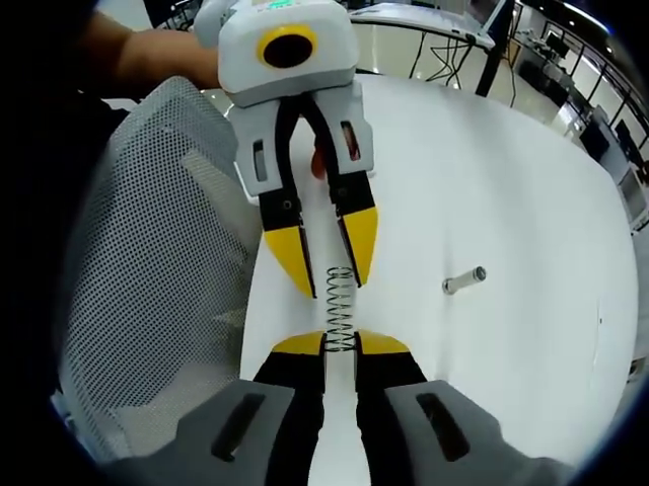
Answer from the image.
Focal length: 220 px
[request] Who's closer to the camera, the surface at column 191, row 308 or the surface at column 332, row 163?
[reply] the surface at column 332, row 163
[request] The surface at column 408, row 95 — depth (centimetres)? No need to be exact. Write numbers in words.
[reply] thirty centimetres
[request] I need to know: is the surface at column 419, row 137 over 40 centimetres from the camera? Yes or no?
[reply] no
